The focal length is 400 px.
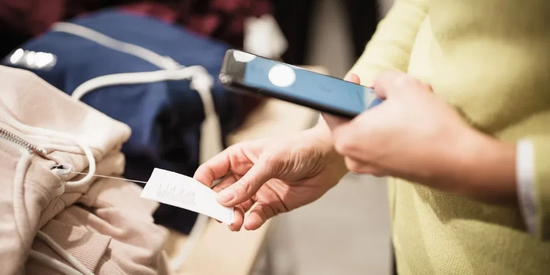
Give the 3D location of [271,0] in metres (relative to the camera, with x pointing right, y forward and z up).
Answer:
(-0.01, 1.22, 0.42)

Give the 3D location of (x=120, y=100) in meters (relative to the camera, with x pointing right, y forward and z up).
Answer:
(-0.22, 0.57, 0.05)

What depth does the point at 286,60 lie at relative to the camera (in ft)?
4.21

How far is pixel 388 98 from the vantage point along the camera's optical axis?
1.02 ft

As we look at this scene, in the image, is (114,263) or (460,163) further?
(114,263)

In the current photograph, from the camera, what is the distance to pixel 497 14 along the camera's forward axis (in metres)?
0.29

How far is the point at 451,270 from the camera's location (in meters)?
0.38

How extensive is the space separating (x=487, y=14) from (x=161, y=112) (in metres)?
0.42

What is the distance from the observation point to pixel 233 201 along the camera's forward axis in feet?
1.29

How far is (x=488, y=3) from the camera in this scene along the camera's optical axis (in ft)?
0.96

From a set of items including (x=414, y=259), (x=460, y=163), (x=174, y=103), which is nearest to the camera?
(x=460, y=163)

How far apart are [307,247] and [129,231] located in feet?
2.81

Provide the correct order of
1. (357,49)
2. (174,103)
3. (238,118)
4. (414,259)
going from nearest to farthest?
(414,259) < (174,103) < (238,118) < (357,49)

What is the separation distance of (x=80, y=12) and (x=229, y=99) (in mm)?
371

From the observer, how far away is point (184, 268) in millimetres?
539

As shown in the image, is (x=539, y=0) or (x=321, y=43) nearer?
(x=539, y=0)

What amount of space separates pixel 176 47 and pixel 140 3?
210 mm

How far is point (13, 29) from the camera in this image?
2.37 ft

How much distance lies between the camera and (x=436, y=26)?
331mm

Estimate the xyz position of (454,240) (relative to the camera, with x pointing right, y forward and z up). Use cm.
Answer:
(16, 36, -9)

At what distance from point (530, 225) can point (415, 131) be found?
97mm

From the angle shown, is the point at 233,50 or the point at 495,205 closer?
the point at 495,205

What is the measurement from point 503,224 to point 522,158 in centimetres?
9
